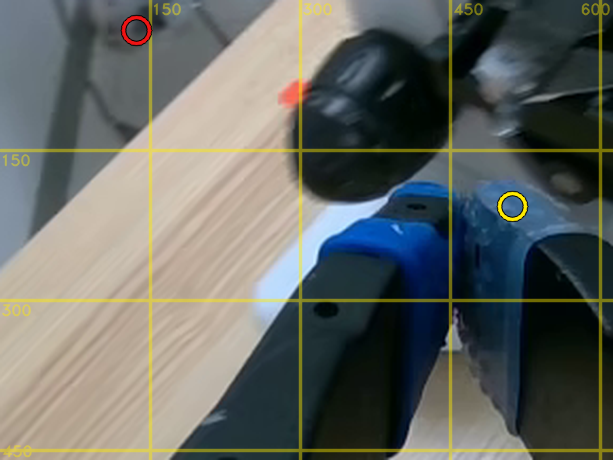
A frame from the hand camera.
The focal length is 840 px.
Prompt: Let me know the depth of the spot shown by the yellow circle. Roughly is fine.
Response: I'd say 119 millimetres.

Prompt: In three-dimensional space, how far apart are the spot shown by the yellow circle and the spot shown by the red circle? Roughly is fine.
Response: About 1769 millimetres apart.

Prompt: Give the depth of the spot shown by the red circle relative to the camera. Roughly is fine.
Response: It's roughly 1795 millimetres from the lens.

